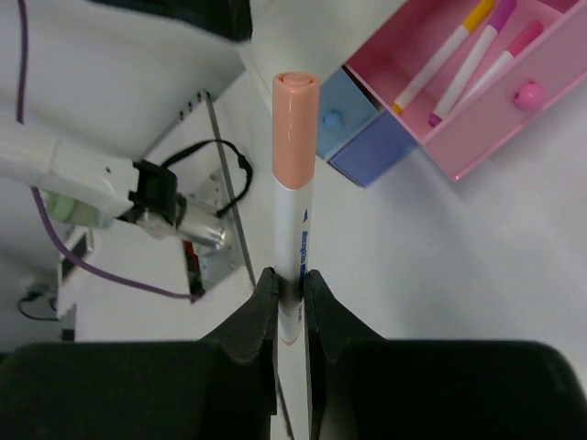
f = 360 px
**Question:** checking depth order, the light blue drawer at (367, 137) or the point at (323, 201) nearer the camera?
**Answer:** The light blue drawer at (367, 137)

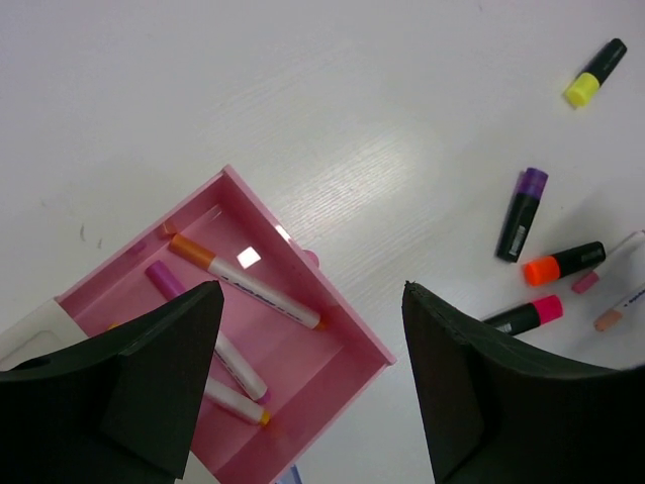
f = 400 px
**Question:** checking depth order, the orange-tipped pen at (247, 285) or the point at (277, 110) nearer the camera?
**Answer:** The orange-tipped pen at (247, 285)

